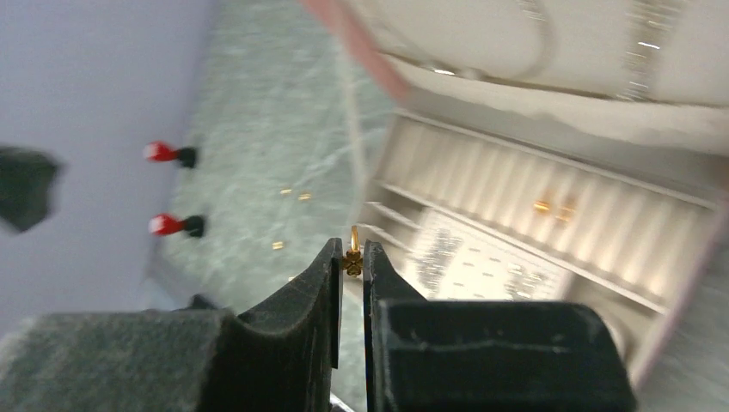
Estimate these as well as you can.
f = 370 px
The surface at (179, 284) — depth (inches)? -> 26.3 inches from the camera.
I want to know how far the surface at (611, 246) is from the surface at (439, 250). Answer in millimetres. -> 113 millimetres
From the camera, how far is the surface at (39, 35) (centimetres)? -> The depth is 53.8 centimetres.
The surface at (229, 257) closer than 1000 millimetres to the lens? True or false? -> true
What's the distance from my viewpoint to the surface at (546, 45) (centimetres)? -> 18.2 centimetres from the camera.
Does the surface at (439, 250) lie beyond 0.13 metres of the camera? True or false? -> true
